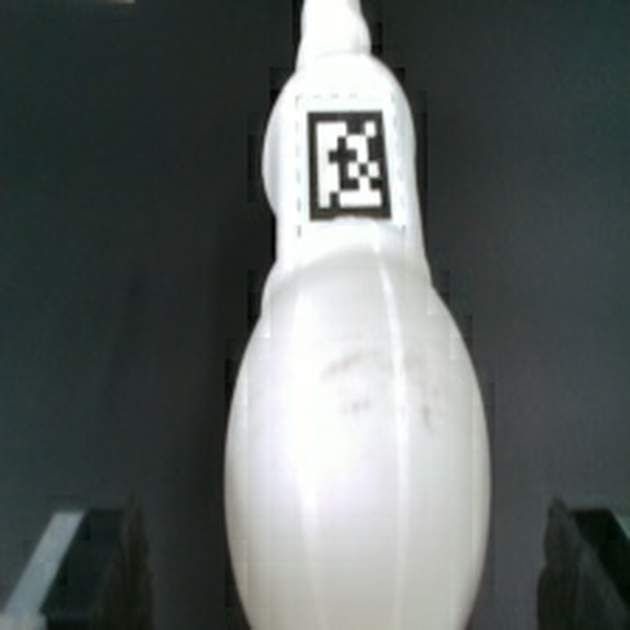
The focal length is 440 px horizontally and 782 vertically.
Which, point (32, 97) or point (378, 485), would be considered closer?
point (378, 485)

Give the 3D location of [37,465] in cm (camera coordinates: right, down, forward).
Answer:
(-8.1, 2.5, 12.9)

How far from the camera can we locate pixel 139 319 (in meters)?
0.140

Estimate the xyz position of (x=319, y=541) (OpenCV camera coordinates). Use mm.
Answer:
(0, 22, 75)

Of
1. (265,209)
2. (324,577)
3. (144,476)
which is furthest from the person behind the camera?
(265,209)

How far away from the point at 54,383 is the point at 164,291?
35 millimetres

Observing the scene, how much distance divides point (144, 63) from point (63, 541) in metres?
0.115

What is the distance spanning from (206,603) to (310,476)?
0.063 metres

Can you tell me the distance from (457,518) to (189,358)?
8.9 cm

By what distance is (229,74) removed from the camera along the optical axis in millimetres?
162

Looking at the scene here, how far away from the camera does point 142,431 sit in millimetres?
132

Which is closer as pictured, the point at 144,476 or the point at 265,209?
the point at 144,476

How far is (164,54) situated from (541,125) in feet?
0.456

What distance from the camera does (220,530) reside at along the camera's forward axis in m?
0.127

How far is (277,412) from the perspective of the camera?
81 millimetres

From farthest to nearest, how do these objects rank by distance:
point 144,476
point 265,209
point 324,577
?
point 265,209
point 144,476
point 324,577

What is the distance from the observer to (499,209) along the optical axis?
15.6cm

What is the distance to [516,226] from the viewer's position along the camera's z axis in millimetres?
155

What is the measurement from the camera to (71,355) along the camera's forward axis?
13.6 cm

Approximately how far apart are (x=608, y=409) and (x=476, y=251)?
0.049m

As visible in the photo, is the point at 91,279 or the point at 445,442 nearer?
the point at 445,442

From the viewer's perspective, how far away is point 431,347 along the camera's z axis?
8.4 centimetres

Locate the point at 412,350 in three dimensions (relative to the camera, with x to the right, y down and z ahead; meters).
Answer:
(0.017, 0.004, 0.082)
